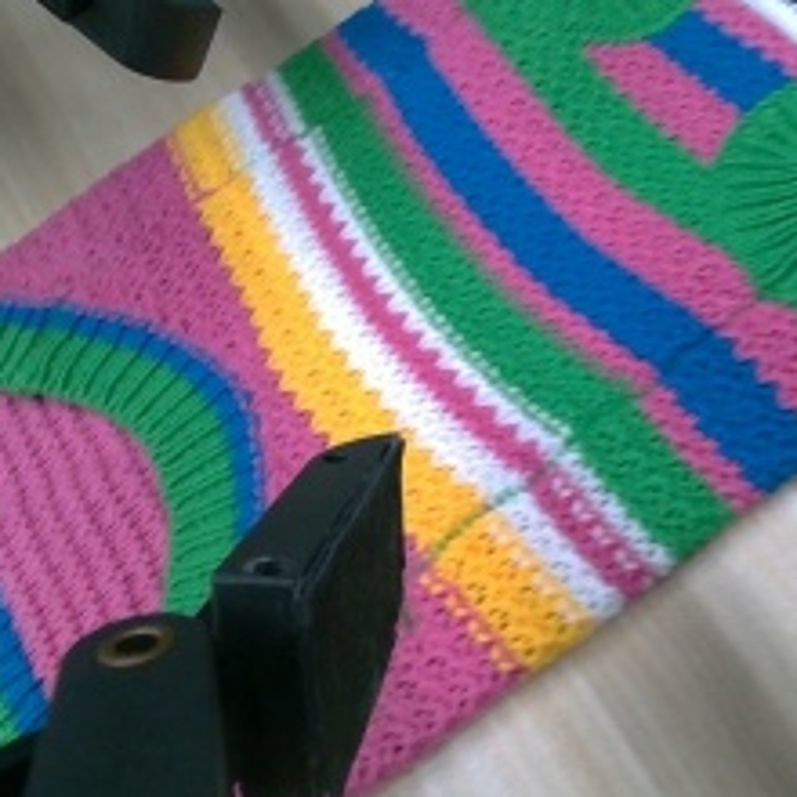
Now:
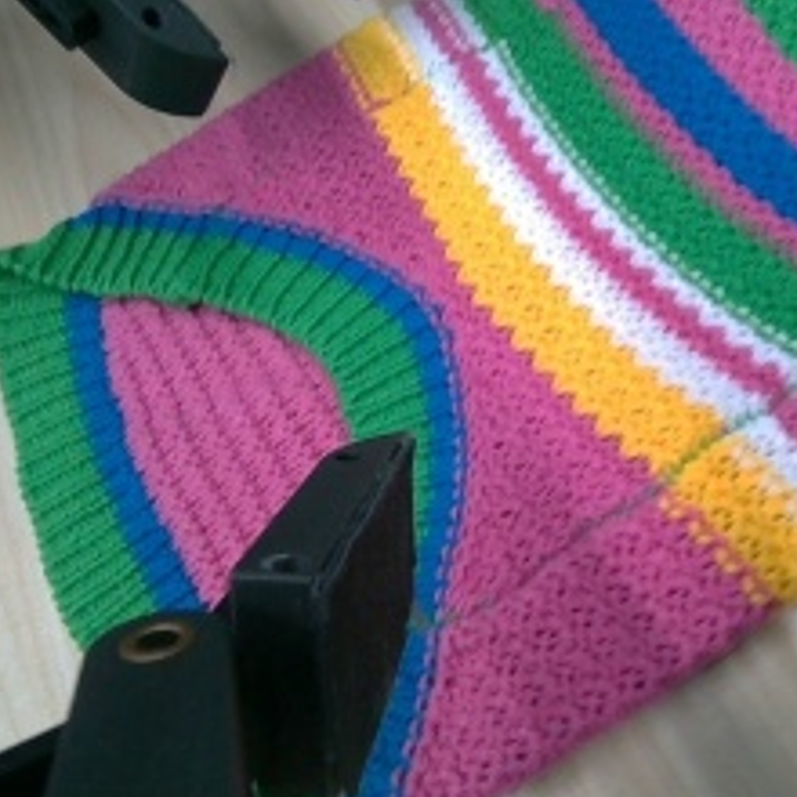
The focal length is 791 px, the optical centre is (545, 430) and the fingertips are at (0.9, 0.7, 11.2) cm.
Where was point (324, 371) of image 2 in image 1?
[148, 457]
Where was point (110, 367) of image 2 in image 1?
out of view
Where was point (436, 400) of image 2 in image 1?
[242, 483]
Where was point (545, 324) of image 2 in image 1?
[340, 408]
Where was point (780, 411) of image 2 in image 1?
[536, 487]
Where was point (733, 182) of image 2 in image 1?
[514, 264]
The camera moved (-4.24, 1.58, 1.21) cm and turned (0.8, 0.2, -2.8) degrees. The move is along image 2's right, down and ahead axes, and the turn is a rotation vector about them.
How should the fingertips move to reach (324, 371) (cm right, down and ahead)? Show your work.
In image 1: (148, 457)
Lens distortion: small
Without the rotation = (148, 457) rotated by (-0.8, -0.2, 2.8) degrees = (143, 449)
Shift in x = 143 - 324 = -181 px
Pixels from centre = 143 - 545 = -402 px
Depth = (focal length · move right - pixels from centre · move ahead) / shift = (791 · (-4.24) - (-402) · 1.21) / (-181) = (-3353.84 - (-486.42)) / (-181) = -2867.42 / (-181) = 15.8 cm
Right of the camera = (x - centre x) · depth / focal length = (324 - 545) · 15.8 / 791 = -4.4 cm
Down from the camera = (y - centre y) · depth / focal length = (371 - 430) · 15.8 / 791 = -1.2 cm
From the fingertips = (right, down, depth) - fingertips = (-4.4, -1.2, 15.8) - (0.9, 0.7, 11.2) = (-5.3, -1.9, 4.6) cm
Is that point where the fingertips would close? no
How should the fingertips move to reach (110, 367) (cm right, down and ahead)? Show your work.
In image 1: out of view, so can't triangulate
Depth ≈ 16.9 cm
Right of the camera = (x - centre x) · depth / focal length = (110 - 545) · 16.9 / 791 = -9.3 cm
Down from the camera = (y - centre y) · depth / focal length = (367 - 430) · 16.9 / 791 = -1.3 cm
From the fingertips = (right, down, depth) - fingertips = (-9.3, -1.3, 16.9) - (0.9, 0.7, 11.2) = (-10.2, -2.0, 5.7) cm
Is that point where the fingertips would close? no
